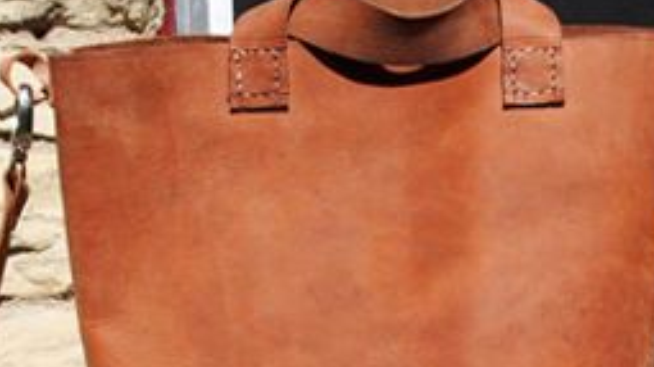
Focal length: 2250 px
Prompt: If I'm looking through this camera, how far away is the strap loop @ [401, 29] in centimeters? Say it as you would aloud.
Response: One hundred sixteen centimetres.

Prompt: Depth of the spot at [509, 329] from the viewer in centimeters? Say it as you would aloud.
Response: One hundred twenty centimetres.

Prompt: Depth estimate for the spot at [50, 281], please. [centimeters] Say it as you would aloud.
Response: One hundred forty-eight centimetres.

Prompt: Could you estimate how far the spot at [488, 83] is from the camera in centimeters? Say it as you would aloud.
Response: One hundred eighteen centimetres.

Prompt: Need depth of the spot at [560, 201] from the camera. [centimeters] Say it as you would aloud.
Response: One hundred twenty centimetres.

